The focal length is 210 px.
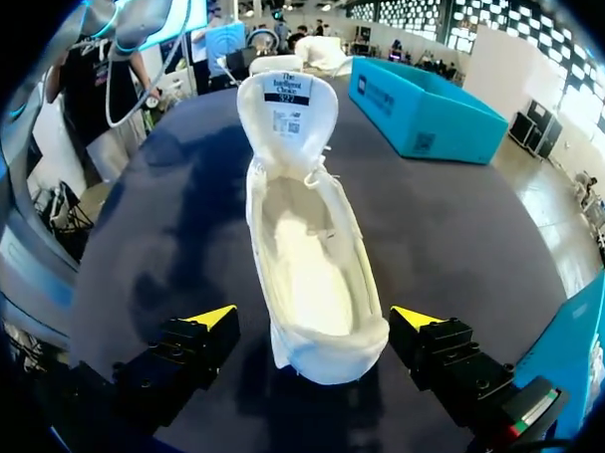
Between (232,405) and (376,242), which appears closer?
(232,405)

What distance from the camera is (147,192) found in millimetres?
314

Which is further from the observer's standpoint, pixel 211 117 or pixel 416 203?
pixel 211 117

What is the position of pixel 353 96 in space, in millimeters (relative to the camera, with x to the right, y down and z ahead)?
(143, -387, 519)

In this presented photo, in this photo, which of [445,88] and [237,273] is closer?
[237,273]

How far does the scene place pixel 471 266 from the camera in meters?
0.215

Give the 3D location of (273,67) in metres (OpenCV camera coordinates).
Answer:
(-0.256, -1.300, 1.337)

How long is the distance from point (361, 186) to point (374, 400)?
0.916 feet

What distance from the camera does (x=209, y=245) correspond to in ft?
0.803

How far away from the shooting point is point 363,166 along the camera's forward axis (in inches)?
13.08

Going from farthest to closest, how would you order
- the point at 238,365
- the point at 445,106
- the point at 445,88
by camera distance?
the point at 445,88, the point at 445,106, the point at 238,365

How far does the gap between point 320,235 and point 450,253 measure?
0.181 m

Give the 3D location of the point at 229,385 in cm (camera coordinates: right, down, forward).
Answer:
(-7.3, 15.2, 15.0)

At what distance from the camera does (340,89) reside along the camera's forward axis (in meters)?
0.614

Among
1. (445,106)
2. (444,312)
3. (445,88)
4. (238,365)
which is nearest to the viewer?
(238,365)

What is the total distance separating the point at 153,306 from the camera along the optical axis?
0.637ft

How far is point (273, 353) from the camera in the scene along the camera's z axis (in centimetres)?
17.2

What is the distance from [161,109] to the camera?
2.739m

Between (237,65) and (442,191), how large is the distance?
101.08 inches

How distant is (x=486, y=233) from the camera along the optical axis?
247 mm

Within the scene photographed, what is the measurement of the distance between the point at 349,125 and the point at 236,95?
17.79 inches

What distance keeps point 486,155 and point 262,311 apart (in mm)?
579

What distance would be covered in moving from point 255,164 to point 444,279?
24.6 cm
